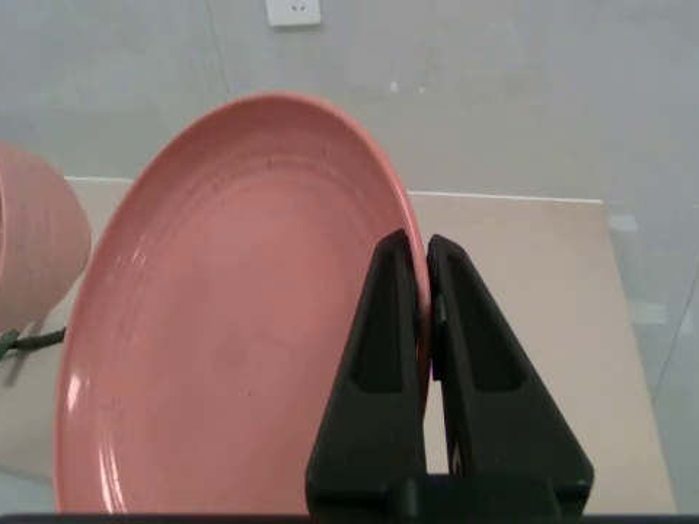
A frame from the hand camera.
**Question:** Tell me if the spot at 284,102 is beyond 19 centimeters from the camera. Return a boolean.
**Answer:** False

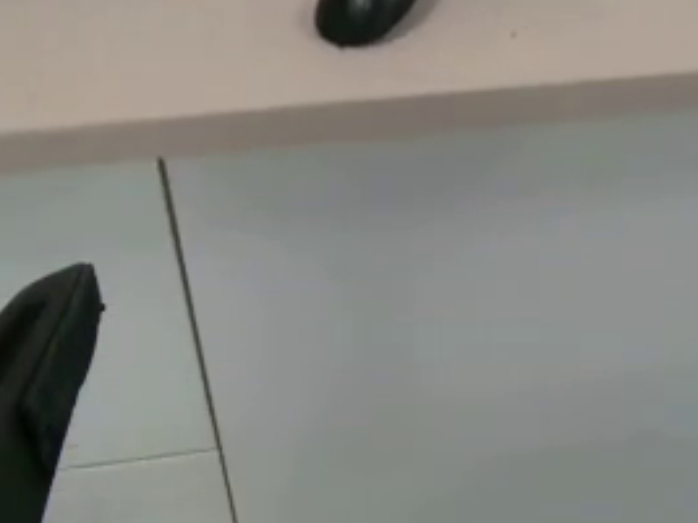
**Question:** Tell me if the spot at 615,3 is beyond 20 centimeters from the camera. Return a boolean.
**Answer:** True

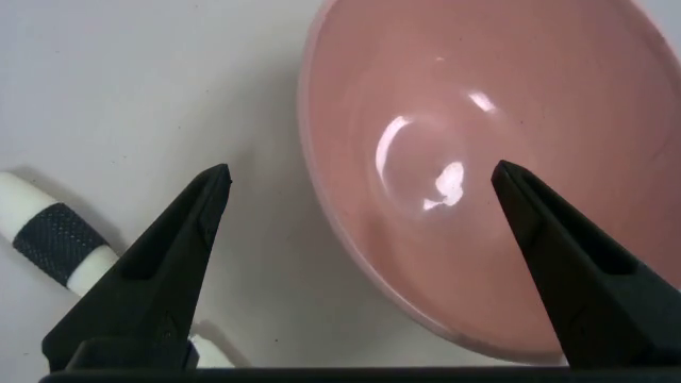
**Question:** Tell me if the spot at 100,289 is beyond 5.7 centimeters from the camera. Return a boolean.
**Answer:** True

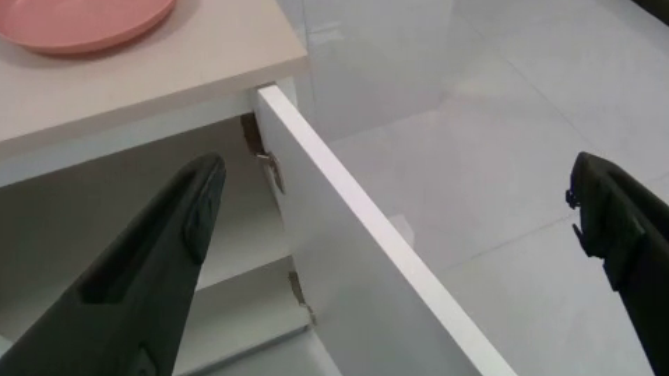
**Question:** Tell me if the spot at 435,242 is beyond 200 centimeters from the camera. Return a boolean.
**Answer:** False

